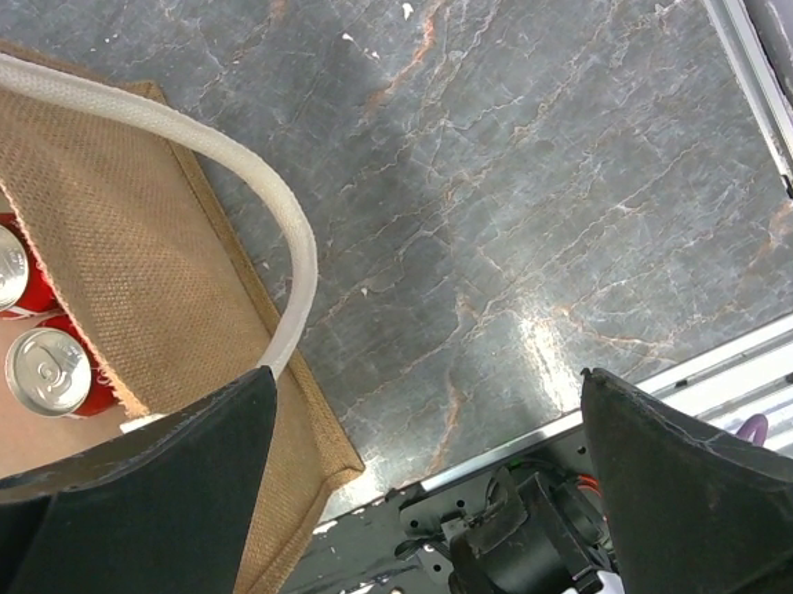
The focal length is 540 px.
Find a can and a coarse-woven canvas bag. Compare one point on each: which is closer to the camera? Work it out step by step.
Can: pixel (54, 376), depth ~ 31.1 cm
Coarse-woven canvas bag: pixel (137, 248), depth ~ 22.9 cm
Comparison: 22.9 < 31.1
Closer to the camera: coarse-woven canvas bag
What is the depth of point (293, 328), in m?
0.278
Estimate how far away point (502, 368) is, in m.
0.406
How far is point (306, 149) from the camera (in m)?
0.399
